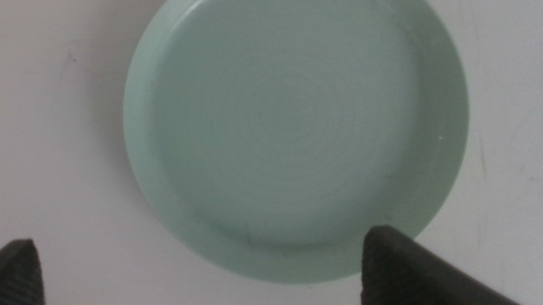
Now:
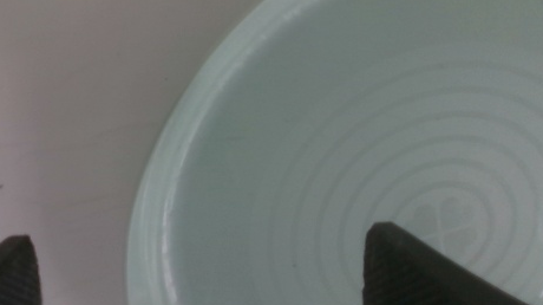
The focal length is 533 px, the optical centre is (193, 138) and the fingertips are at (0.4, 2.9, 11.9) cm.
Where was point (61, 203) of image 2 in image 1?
[101, 73]
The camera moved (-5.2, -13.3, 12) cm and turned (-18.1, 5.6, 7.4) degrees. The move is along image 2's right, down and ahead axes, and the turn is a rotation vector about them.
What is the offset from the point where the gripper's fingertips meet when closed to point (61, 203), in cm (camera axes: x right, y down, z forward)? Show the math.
In image 1: (101, 73)
Lens distortion: small
Without the rotation = (101, 73) rotated by (18.1, -5.6, -7.4) degrees = (14, -97)
Parallax in y = -97 - 203 = -300 px
Pixels from centre = -97 - 138 = -235 px
Depth = (focal length * move down - pixels from centre * move ahead) / parallax = (533 * (-13.3) - (-235) * 12) / (-300) = (-7088.9 - (-2820)) / (-300) = -4268.9 / (-300) = 14.2 cm
Right of the camera = (x - centre x) * depth / focal length = (61 - 193) * 14.2 / 533 = -3.5 cm
Down from the camera = (y - centre y) * depth / focal length = (203 - 138) * 14.2 / 533 = 1.7 cm
Offset = (right, down, depth) - fingertips = (-3.5, 1.7, 14.2) - (0.4, 2.9, 11.9) = (-3.9, -1.2, 2.3) cm
Would the fingertips close on that exact spot? no
